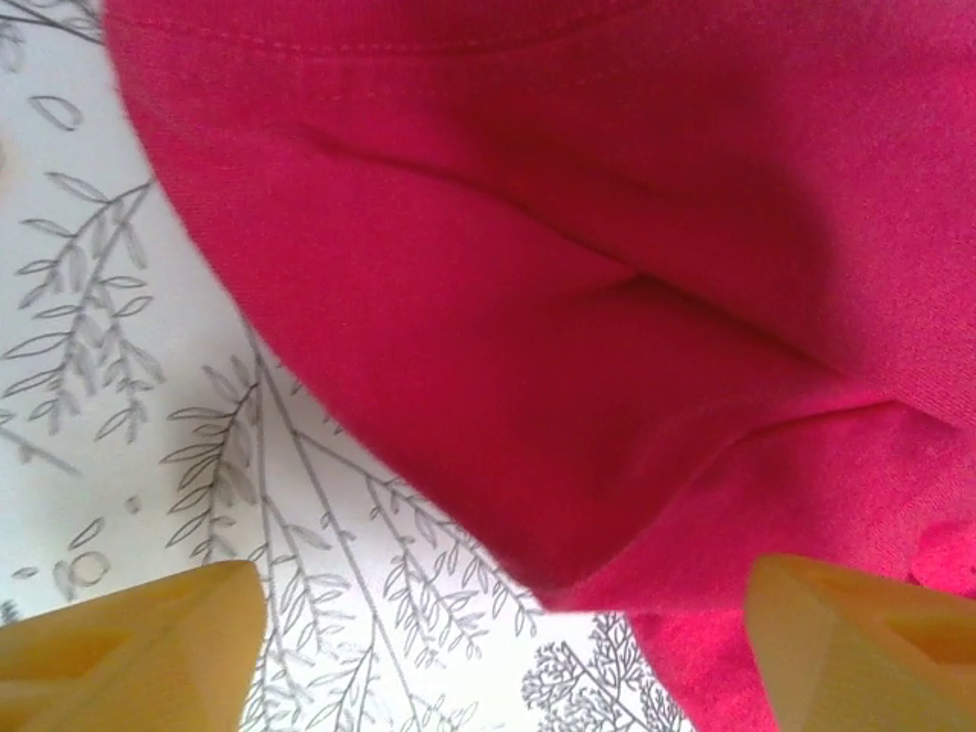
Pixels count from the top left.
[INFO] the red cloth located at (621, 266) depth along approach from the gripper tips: 2.9 cm
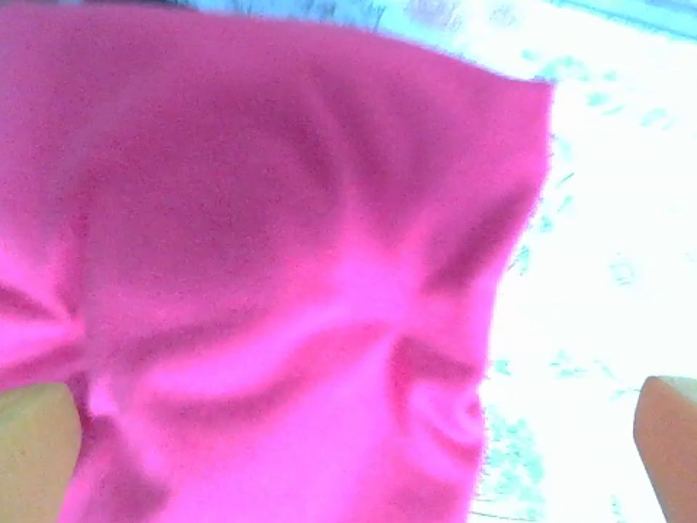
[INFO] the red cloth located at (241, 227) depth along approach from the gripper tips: 5.7 cm
